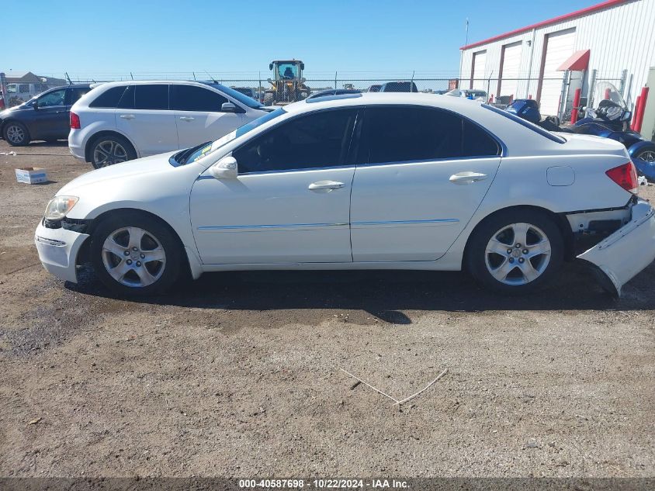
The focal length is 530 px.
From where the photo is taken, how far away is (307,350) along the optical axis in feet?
11.8

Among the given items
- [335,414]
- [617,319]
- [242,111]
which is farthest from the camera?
[242,111]

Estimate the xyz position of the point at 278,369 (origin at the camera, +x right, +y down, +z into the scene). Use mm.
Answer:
(-313, 788, 3366)

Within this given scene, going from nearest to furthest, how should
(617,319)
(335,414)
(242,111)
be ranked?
(335,414) → (617,319) → (242,111)

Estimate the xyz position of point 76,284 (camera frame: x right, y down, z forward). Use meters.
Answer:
(-2.28, 0.35, 4.81)

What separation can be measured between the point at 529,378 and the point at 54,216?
3.89 meters

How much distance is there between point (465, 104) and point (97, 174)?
3.31 metres

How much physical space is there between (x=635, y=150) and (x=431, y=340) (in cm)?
824

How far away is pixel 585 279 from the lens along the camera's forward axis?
4807 millimetres

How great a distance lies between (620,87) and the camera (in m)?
22.6

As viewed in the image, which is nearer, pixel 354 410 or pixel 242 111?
pixel 354 410

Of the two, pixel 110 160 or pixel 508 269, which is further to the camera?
pixel 110 160

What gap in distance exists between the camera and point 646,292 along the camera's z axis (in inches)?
177

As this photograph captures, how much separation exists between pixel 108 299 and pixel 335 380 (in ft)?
7.60

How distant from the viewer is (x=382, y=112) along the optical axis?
4.33m

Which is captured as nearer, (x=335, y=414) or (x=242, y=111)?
(x=335, y=414)

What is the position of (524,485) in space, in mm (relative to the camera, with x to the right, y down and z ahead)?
(877, 1069, 2363)

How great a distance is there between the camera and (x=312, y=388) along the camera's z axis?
3.15 metres

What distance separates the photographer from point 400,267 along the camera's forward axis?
14.4 ft

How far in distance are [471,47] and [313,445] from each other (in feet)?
155

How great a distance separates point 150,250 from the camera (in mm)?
4411

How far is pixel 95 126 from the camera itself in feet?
32.0

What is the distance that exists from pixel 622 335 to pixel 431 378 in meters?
1.56
